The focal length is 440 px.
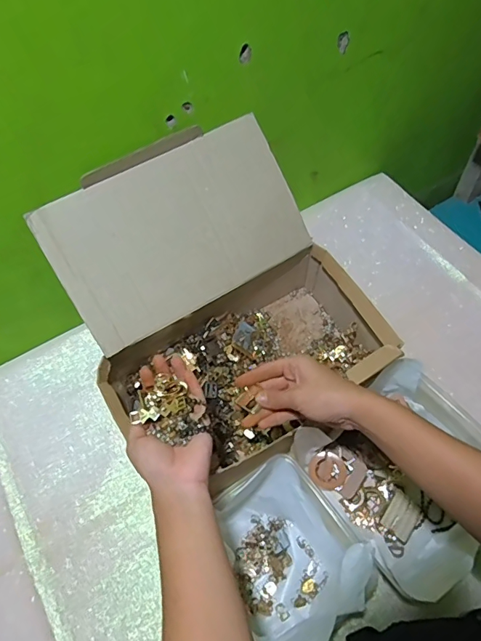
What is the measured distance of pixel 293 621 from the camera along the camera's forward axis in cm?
47.3

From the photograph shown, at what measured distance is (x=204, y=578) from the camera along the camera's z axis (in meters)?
0.346

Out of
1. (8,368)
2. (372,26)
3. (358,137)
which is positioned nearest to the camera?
(372,26)

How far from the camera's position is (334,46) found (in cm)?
58.2

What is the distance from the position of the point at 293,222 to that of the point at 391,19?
309 millimetres

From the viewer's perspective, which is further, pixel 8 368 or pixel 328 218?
pixel 328 218

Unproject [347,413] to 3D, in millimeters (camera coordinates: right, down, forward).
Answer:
(101, 88, 421)

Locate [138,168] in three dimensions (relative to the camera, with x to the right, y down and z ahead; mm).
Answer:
(-126, -187, 548)

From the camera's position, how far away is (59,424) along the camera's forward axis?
61.7 cm

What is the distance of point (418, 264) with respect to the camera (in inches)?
28.00

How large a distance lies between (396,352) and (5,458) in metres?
0.525

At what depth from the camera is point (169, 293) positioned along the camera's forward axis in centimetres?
57.4

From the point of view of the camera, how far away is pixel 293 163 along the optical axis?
0.714 metres

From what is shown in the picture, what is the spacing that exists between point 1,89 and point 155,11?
0.172 meters

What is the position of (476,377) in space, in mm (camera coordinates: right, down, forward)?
(330, 80, 622)

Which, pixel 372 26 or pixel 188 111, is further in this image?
pixel 372 26

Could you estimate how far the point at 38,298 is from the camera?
600 millimetres

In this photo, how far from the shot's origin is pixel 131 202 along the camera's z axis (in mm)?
550

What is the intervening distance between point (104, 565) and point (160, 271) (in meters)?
0.358

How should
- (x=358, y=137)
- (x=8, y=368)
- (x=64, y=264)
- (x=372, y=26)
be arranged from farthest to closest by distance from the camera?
(x=358, y=137)
(x=8, y=368)
(x=372, y=26)
(x=64, y=264)

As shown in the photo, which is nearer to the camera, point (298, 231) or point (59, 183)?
point (59, 183)

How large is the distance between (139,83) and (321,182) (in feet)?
1.240

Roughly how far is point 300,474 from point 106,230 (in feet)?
1.211
